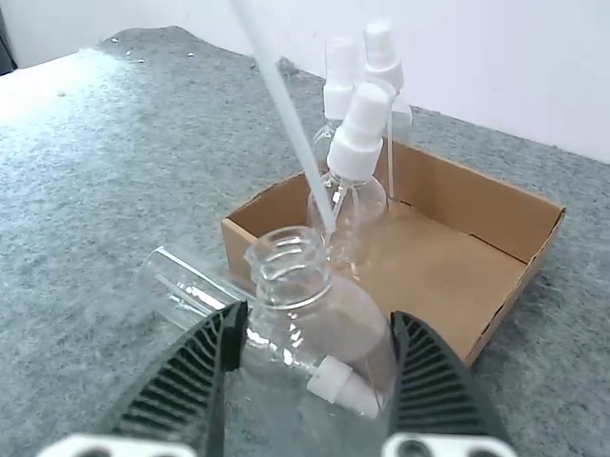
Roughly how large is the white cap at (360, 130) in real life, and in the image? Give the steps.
True span: about 4.4 cm
Edge pixels: (346, 178), (375, 85)
Span in pixels = sqrt((375 - 346)^2 + (178 - 85)^2) = 97 px
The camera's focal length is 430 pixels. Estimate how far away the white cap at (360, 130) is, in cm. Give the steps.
Depth = focal length * true span / span in pixels = 430 * 4.4 / 97 = 19.5 cm
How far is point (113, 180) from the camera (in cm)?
37.9
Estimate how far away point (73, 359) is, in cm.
25.0
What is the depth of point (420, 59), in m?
0.462
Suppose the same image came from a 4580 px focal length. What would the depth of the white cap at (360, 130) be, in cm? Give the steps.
Depth = focal length * true span / span in pixels = 4580 * 4.4 / 97 = 207.8 cm
